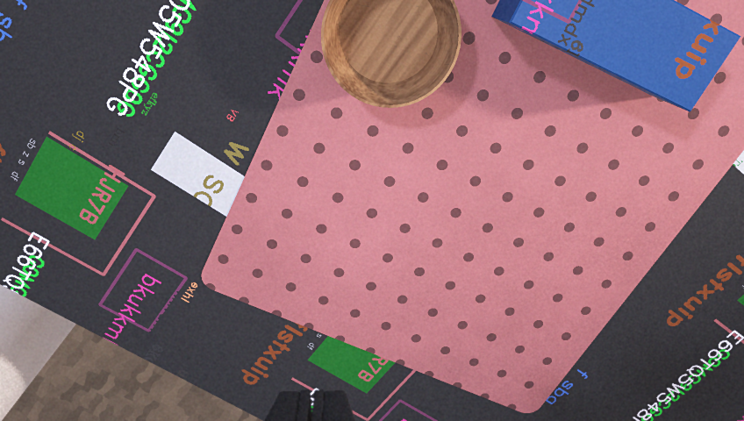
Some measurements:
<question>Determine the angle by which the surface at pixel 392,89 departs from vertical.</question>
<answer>21°.</answer>
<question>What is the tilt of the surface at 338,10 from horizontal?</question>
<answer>69°.</answer>
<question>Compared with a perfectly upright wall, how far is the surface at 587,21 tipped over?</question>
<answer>90°.</answer>
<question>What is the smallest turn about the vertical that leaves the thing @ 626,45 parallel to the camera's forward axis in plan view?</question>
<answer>61°.</answer>
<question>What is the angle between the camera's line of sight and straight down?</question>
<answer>23°.</answer>
